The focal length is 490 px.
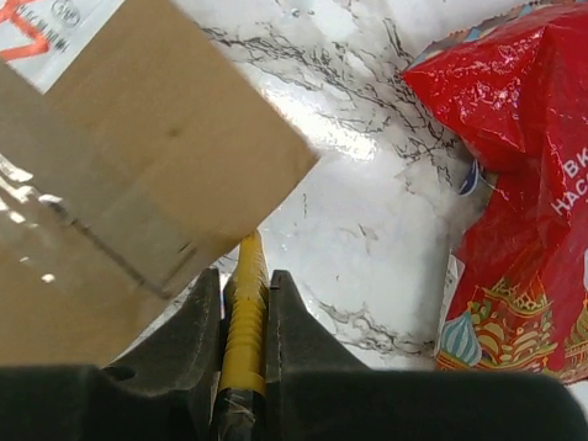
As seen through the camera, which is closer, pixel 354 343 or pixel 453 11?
pixel 453 11

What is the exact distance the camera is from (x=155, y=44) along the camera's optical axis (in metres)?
0.161

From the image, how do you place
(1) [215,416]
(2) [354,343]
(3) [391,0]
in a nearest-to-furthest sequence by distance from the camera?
1. (1) [215,416]
2. (3) [391,0]
3. (2) [354,343]

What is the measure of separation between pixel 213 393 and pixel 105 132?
0.324ft

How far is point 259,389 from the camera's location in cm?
8.8

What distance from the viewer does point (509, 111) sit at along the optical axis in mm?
217

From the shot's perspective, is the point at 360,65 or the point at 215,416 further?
the point at 360,65

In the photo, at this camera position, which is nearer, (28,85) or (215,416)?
(215,416)

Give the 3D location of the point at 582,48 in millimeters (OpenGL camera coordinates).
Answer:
(120, 72, -205)

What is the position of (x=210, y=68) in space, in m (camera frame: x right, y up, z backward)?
(-0.030, 0.054, -0.168)

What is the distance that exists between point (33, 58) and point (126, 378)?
0.395 ft

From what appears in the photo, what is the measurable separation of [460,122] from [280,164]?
3.80 inches

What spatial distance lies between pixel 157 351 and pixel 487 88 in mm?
191

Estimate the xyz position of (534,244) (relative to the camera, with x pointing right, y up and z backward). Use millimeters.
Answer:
(114, -11, -234)

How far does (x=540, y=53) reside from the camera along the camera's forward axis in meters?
0.209

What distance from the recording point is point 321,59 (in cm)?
25.4

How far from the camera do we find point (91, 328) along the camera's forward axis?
16.4 cm

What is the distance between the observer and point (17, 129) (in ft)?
0.485

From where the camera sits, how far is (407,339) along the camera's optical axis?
30.2 centimetres

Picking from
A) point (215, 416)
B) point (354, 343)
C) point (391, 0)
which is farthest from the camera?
point (354, 343)

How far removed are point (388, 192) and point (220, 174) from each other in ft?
0.438

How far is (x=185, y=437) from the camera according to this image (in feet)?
0.211

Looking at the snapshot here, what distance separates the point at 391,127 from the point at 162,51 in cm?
14.6
